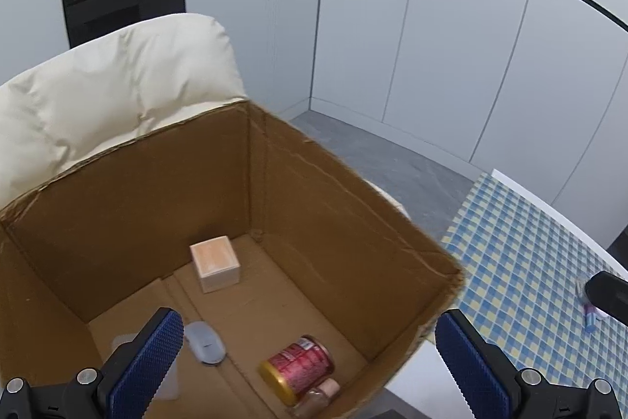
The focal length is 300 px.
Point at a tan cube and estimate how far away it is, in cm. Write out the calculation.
Pixel: (215, 260)
Opposite edges: (209, 239), (223, 287)
Size in pixels = sqrt((223 - 209)^2 + (287 - 239)^2) = 50 px
True size: about 6.4 cm
Distance from the camera = focal length * true size / size in pixels = 300 * 6.4 / 50 = 38.4 cm
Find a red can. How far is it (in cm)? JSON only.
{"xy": [298, 368], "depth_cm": 27.5}
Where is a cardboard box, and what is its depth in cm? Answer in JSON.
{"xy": [89, 250], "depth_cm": 26.3}
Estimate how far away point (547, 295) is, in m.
0.363
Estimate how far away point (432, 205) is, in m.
1.150
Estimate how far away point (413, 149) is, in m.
1.392
